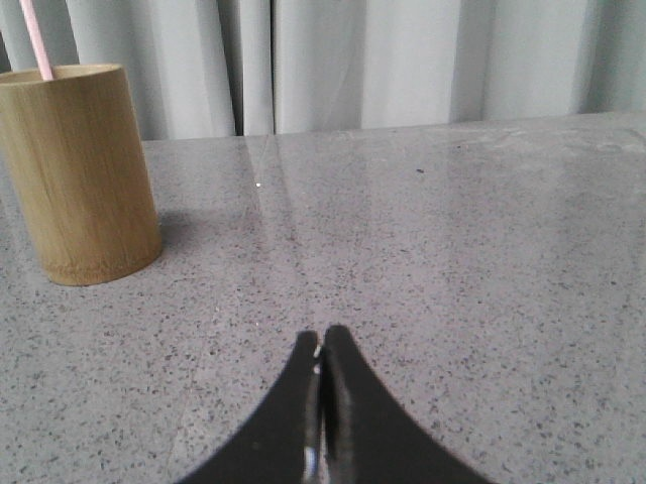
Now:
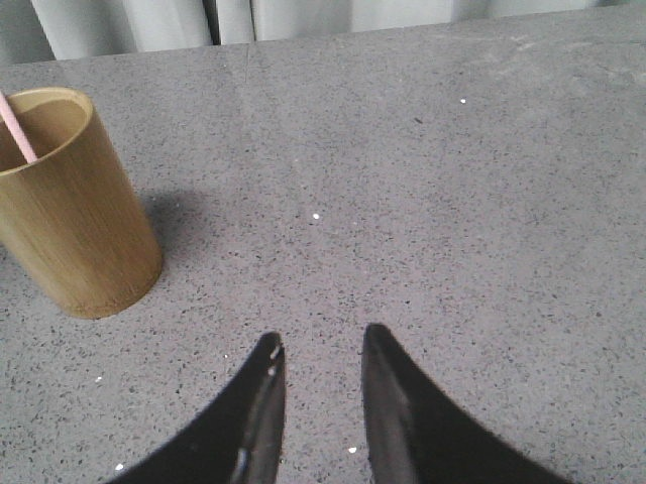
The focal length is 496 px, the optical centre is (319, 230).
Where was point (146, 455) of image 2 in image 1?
[110, 382]
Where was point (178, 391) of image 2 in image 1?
[156, 335]
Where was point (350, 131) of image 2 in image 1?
[356, 177]
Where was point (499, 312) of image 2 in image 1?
[505, 281]
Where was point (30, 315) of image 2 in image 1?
[18, 283]
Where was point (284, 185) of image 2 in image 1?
[289, 206]
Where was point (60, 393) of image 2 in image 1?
[29, 336]
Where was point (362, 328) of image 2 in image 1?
[360, 292]
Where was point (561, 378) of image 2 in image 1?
[579, 326]
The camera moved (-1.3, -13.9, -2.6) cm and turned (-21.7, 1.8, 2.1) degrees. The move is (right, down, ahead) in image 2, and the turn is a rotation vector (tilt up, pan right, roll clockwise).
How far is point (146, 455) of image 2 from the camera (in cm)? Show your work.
Match in image 1: (110, 382)
Lens distortion: small
Without the rotation = (110, 382) rotated by (21.7, -1.8, -2.1) degrees = (103, 198)
Parallax in y = 198 − 455 = -257 px
Pixels from centre = 198 − 230 = -32 px
Depth = (focal length × move down − pixels from centre × move ahead) / parallax = (496 × (-13.9) − (-32) × (-2.6)) / (-257) = (-6894.4 − 83.2) / (-257) = -6977.6 / (-257) = 27.2 cm
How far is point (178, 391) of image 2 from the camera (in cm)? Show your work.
Match in image 1: (156, 335)
Lens distortion: small
Without the rotation = (156, 335) rotated by (21.7, -1.8, -2.1) degrees = (141, 151)
Parallax in y = 151 − 391 = -240 px
Pixels from centre = 151 − 230 = -79 px
Depth = (focal length × move down − pixels from centre × move ahead) / parallax = (496 × (-13.9) − (-79) × (-2.6)) / (-240) = (-6894.4 − 205.4) / (-240) = -7099.8 / (-240) = 29.6 cm
